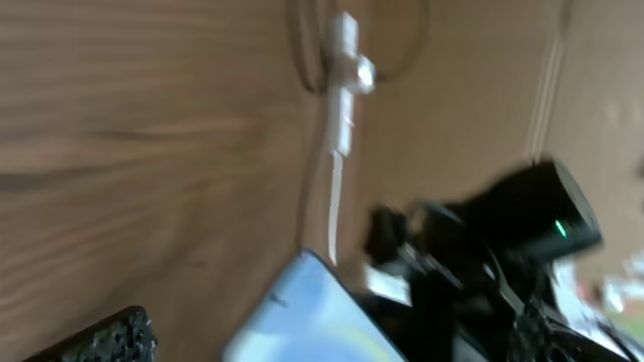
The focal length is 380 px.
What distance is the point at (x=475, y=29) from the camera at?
885 millimetres
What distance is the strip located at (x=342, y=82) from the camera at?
564 millimetres
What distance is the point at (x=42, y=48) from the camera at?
135 millimetres
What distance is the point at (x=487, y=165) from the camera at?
952 millimetres
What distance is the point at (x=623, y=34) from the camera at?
827 millimetres
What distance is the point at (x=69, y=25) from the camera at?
145 millimetres
